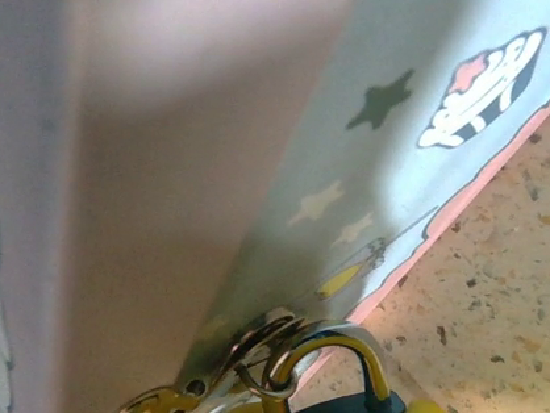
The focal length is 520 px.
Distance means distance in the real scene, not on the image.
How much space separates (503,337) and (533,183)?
0.100 ft

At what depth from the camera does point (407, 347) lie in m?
0.111

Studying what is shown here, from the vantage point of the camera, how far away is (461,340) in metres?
0.099

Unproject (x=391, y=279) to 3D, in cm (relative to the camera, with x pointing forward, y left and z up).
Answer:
(10.2, -2.4, -1.5)

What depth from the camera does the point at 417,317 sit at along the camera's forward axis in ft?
0.349

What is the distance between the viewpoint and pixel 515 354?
3.54 inches

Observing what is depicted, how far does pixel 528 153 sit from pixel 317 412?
5.6 centimetres

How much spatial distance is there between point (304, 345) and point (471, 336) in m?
0.038

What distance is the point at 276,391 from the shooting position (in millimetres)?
80

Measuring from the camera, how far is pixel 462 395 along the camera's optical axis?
102 millimetres

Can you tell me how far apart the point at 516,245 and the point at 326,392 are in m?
0.074

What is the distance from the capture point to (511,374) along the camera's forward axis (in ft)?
0.300

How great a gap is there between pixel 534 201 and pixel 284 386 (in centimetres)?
5.1

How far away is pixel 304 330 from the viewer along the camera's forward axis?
82 mm

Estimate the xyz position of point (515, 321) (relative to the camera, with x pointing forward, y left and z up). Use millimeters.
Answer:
(88, -44, -21)

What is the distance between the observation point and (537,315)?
0.085m

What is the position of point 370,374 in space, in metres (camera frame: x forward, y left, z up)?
(0.085, -0.016, -0.029)
